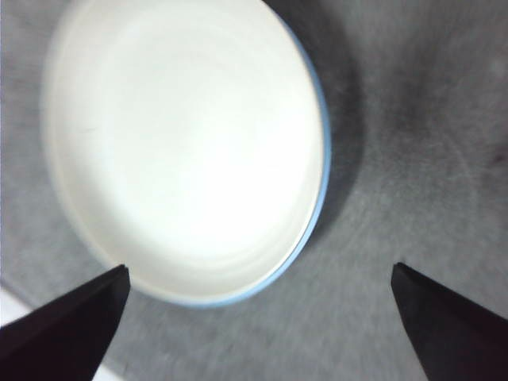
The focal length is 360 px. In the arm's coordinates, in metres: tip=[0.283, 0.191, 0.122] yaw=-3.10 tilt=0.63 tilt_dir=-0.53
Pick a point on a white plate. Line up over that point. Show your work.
White plate: pixel (186, 135)
Going straight down, the gripper lands at: (348, 236)
Gap right in the image ≈ -0.105 m
Gap up in the image ≈ 0.059 m
Image right, in the arm's axes = (cos(yaw), sin(yaw)) = (cos(-3.10), sin(-3.10)) = (-0.999, -0.042)
Image up, in the arm's axes = (-sin(yaw), cos(yaw)) = (0.042, -0.999)
Move = gap right × image right + gap up × image up = -0.105 × (-0.999, -0.042) + 0.059 × (0.042, -0.999) = (0.107, -0.055) m
New position = tip + move = (0.283, 0.191) + (0.107, -0.055) = (0.390, 0.136) m
Length of the move = √(0.107² + (-0.055)²) = 0.120 m
Lined up already (within 0.02 m)? 0.120 ≥ 0.02, so no
